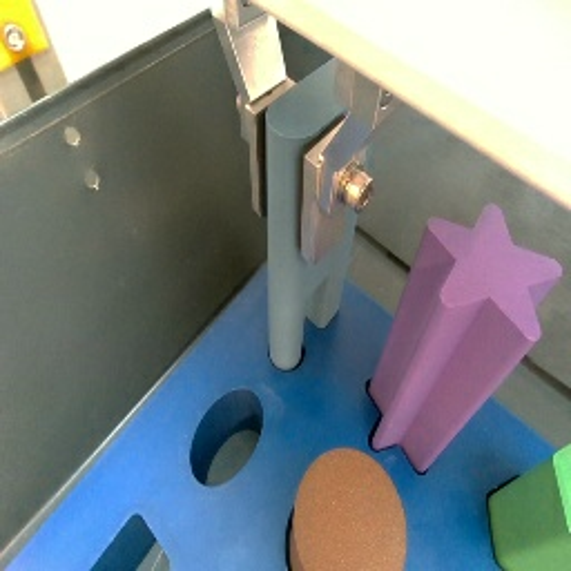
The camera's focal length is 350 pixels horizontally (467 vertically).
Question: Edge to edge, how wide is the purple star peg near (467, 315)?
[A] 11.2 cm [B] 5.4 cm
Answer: [B]

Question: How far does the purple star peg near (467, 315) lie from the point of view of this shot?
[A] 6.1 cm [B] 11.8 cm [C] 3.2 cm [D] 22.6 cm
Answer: [B]

